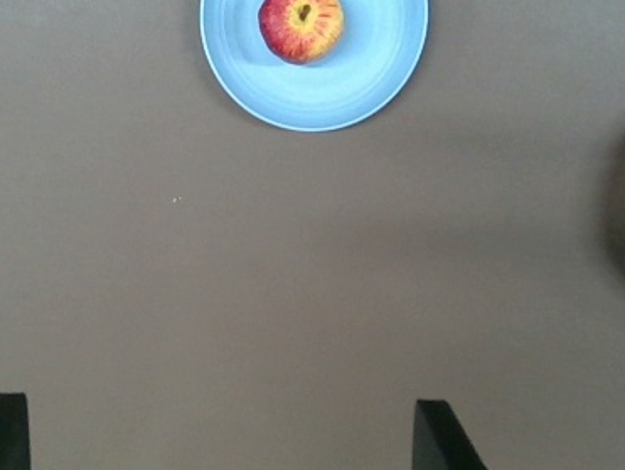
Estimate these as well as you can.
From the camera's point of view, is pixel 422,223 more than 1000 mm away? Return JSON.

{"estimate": false}

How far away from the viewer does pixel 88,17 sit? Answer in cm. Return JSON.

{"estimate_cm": 57.5}

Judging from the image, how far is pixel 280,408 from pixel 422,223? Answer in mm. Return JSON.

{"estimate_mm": 245}

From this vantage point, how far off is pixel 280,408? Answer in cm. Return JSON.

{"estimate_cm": 70.0}

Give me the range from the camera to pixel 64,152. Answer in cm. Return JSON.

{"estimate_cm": 61.1}

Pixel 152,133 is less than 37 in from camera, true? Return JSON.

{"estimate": true}

